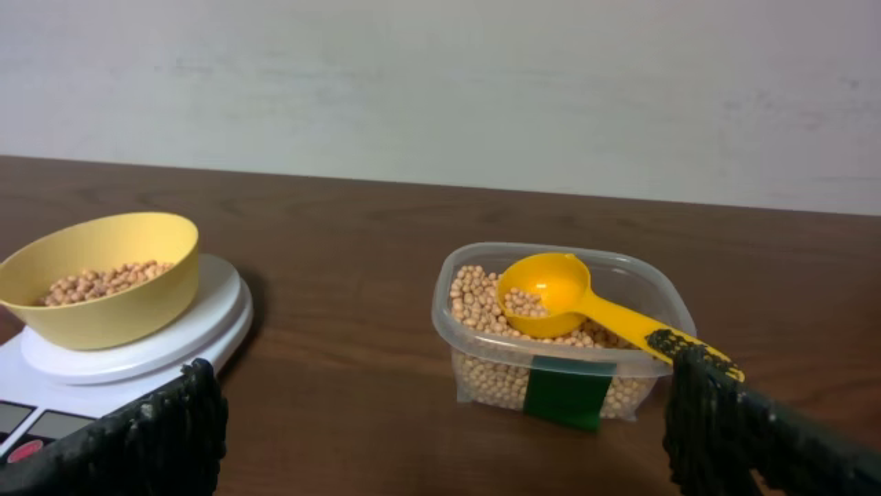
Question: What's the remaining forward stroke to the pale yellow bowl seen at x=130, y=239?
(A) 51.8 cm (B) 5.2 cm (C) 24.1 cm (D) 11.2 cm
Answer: C

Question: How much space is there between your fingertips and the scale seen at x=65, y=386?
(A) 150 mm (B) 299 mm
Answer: B

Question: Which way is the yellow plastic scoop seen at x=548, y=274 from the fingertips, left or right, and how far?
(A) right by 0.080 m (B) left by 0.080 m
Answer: A

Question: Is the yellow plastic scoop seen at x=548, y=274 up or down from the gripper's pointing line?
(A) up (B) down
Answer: B

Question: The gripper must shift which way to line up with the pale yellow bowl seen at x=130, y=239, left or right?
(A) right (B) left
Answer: B

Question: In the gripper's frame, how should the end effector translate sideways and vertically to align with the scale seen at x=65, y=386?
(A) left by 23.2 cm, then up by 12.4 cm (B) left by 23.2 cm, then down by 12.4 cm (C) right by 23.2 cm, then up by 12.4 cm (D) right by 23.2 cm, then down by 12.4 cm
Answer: B

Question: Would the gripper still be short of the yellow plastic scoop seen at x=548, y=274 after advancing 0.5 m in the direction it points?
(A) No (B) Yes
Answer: A

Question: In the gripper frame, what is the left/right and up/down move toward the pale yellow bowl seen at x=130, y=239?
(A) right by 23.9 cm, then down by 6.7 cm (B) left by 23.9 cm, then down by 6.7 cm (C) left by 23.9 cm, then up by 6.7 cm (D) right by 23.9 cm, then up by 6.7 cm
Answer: B

